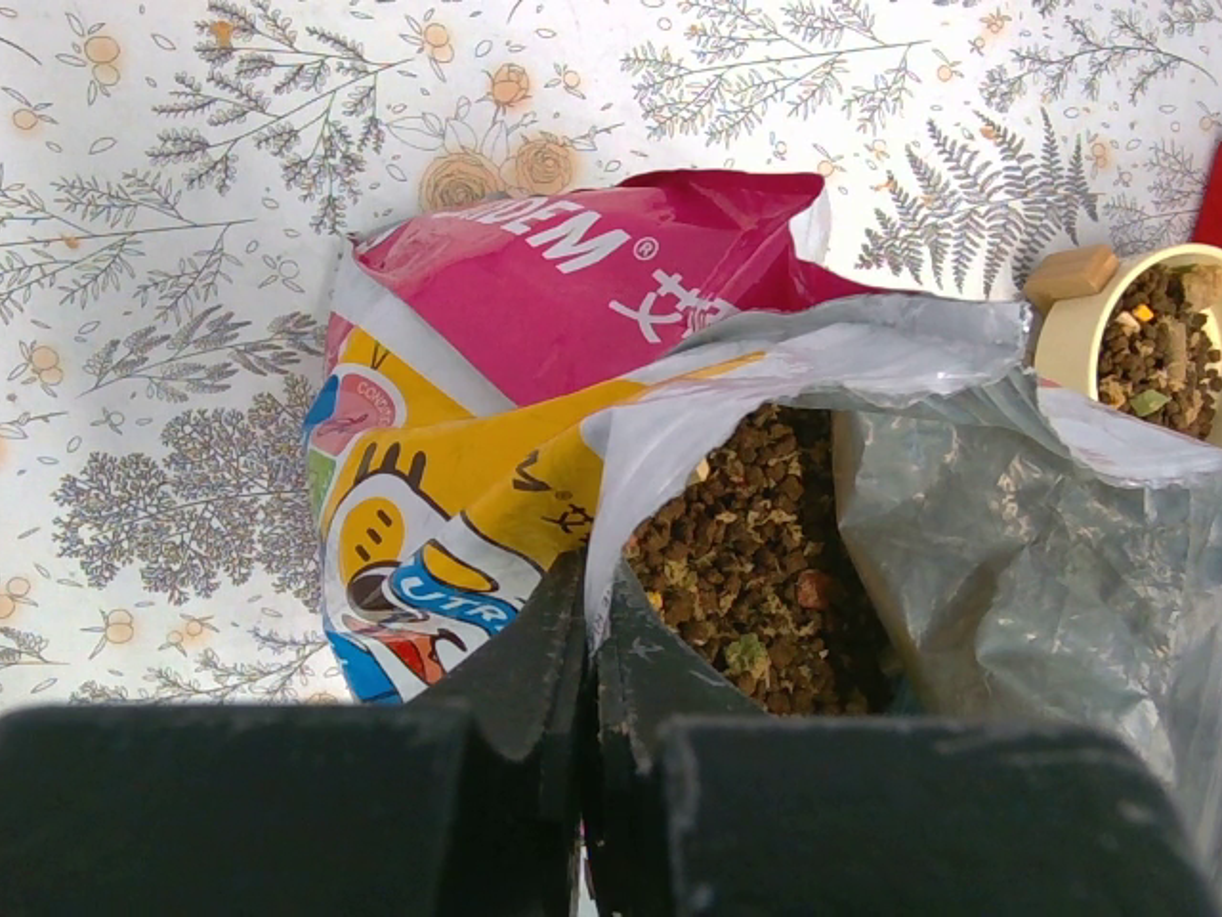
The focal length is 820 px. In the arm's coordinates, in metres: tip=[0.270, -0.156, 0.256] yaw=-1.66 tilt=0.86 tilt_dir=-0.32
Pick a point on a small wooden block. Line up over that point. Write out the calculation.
Small wooden block: pixel (1074, 272)
Spot straight below the gripper: (466, 484)
Error right in the image ≈ 0.305 m
Error up in the image ≈ 0.108 m
Image right, in the arm's axes = (cos(yaw), sin(yaw)) = (cos(-1.66), sin(-1.66)) = (-0.089, -0.996)
Image up, in the arm's axes = (-sin(yaw), cos(yaw)) = (0.996, -0.089)
Move = error right × image right + error up × image up = 0.305 × (-0.089, -0.996) + 0.108 × (0.996, -0.089) = (0.080, -0.313) m
Target = tip + move = (0.270, -0.156) + (0.080, -0.313) = (0.350, -0.469) m
Length of the move = √(0.080² + (-0.313)²) = 0.323 m
Lined up before the move (within 0.02 m)? 0.323 ≥ 0.02, so no
